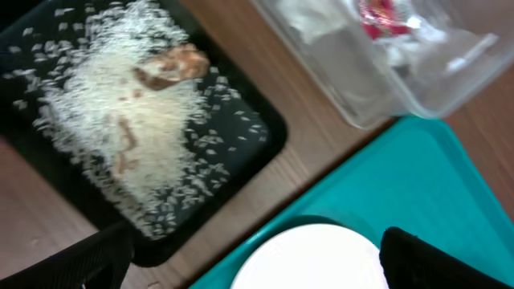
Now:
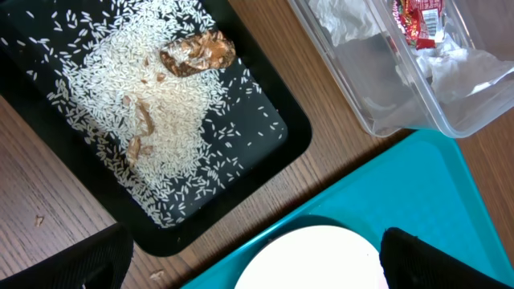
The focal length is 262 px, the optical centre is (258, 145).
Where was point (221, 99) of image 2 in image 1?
[199, 108]
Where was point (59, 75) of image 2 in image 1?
[43, 102]
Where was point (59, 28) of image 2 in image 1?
[40, 59]
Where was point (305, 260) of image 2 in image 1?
[301, 262]
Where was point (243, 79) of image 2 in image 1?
[218, 87]
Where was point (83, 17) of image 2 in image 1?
[61, 46]
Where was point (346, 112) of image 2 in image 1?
[328, 108]
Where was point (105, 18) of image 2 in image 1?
[81, 45]
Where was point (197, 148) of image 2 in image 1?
[180, 158]
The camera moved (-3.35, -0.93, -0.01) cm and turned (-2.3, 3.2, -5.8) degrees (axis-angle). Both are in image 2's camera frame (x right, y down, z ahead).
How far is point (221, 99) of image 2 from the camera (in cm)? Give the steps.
Same point in image 1: (199, 108)
Lens distortion: small
Without the rotation = (199, 108) rotated by (2.3, -3.2, 5.8) degrees = (188, 90)
Shift in x = 188 − 221 = -33 px
Pixels from centre = 188 − 258 = -70 px
Depth = (focal length × move right − pixels from centre × move ahead) / shift = (262 × (-3.35) − (-70) × (-0.01)) / (-33) = (-877.7 − 0.7) / (-33) = -878.4 / (-33) = 26.6 cm
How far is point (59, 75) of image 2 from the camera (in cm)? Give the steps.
Same point in image 1: (43, 102)
Lens distortion: small
Without the rotation = (43, 102) rotated by (2.3, -3.2, 5.8) degrees = (22, 65)
Shift in x = 22 − 59 = -37 px
Pixels from centre = 22 − 258 = -236 px
Depth = (focal length × move right − pixels from centre × move ahead) / shift = (262 × (-3.35) − (-236) × (-0.01)) / (-37) = (-877.7 − 2.36) / (-37) = -880.06 / (-37) = 23.8 cm
